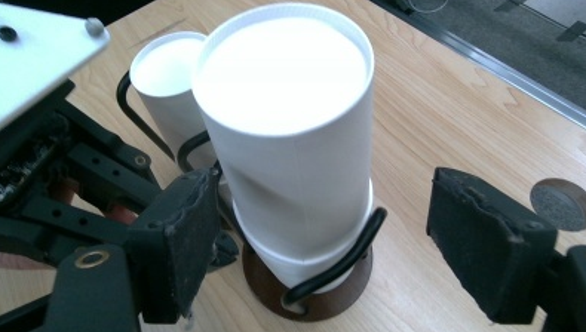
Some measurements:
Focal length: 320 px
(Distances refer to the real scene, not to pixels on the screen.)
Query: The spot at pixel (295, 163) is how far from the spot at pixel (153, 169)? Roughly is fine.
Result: 27 cm
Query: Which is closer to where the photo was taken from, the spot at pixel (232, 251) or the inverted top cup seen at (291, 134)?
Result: the inverted top cup seen at (291, 134)
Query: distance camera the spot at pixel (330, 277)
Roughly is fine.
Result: 14 cm
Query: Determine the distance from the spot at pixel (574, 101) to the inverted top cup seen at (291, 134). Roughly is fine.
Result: 138 cm
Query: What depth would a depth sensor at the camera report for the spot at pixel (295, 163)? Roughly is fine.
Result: 11 cm
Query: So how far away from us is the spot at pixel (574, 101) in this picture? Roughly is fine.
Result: 107 cm
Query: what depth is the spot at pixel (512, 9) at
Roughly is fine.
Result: 132 cm
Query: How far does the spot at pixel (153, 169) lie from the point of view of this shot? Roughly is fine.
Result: 34 cm
